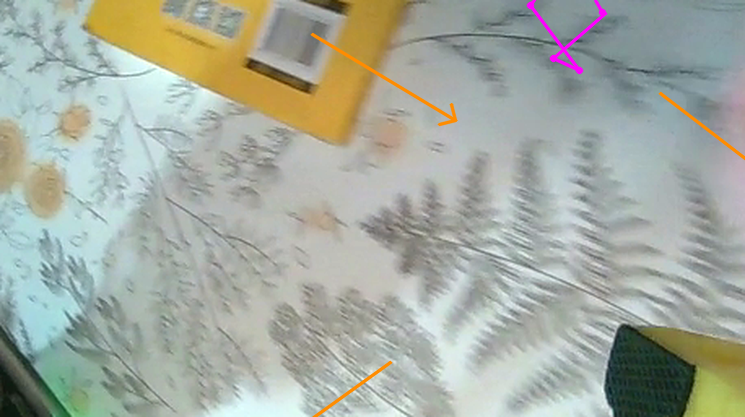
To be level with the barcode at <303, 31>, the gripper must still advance 7.0 inches.
